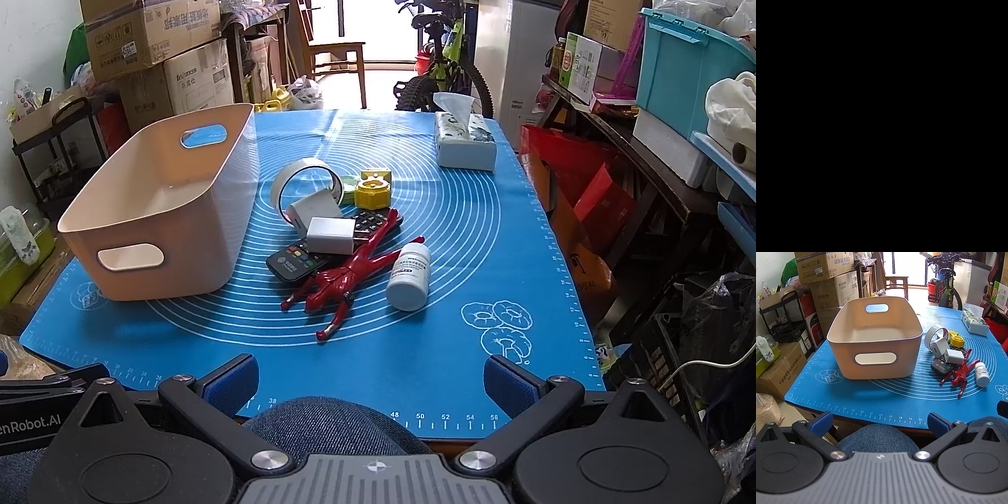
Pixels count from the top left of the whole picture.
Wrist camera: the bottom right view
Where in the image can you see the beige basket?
(875, 354)

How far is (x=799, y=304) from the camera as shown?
898mm

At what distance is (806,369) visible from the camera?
389 mm

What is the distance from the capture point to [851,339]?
46.2 cm

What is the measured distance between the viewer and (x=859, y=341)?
46.2 cm

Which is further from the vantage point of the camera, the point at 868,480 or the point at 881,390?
the point at 881,390

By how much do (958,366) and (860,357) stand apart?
0.863 ft

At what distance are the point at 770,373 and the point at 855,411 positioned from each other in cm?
80.1

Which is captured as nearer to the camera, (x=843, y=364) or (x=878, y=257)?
(x=843, y=364)

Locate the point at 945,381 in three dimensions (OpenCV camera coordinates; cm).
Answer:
(15.5, 0.9, 32.9)

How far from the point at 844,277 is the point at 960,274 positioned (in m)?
1.432

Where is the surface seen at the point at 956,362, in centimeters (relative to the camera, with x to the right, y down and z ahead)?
(18.9, -3.9, 33.2)

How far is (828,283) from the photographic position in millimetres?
849

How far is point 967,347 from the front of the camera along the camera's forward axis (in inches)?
16.53

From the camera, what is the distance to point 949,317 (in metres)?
0.585

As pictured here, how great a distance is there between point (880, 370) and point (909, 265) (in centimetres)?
329.2

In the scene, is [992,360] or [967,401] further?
[992,360]

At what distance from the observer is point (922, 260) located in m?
2.277
